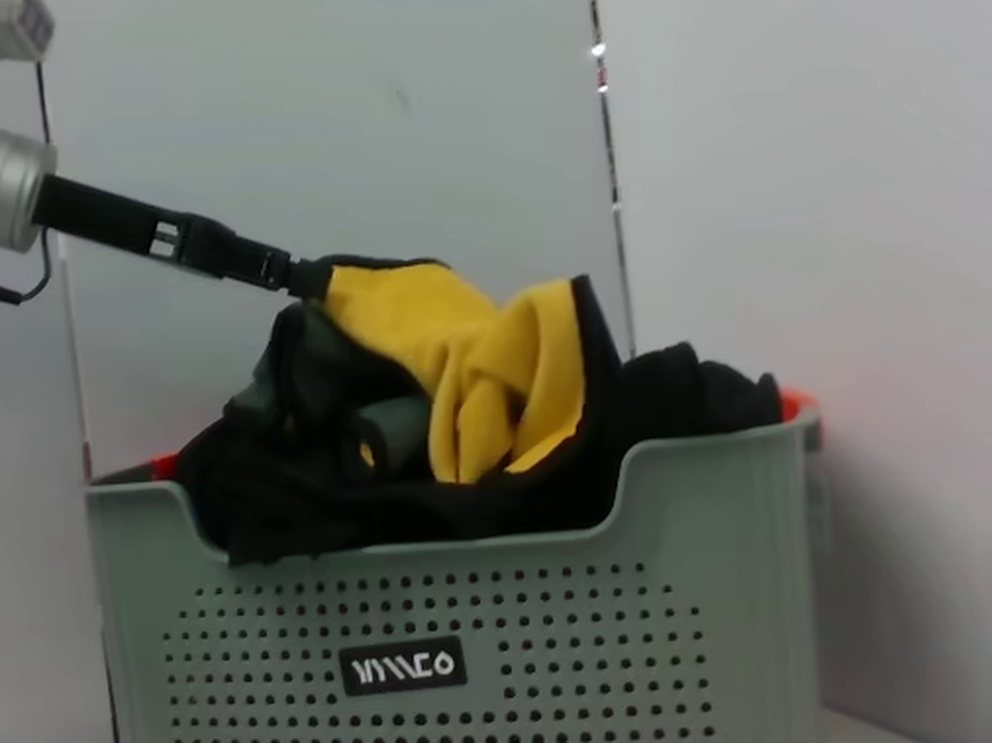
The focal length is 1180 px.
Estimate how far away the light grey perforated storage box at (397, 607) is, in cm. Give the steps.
Actual size ≈ 31.6 cm
Endpoints: (105, 615), (809, 598)
Apparent size = √((809 − 105)² + (615 − 598)²) = 704 px
Depth = focal length × actual size / apparent size = 1180 × 31.6 / 704 = 53.0 cm
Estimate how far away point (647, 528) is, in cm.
50.5
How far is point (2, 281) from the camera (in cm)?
72.1
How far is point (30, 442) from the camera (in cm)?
72.5
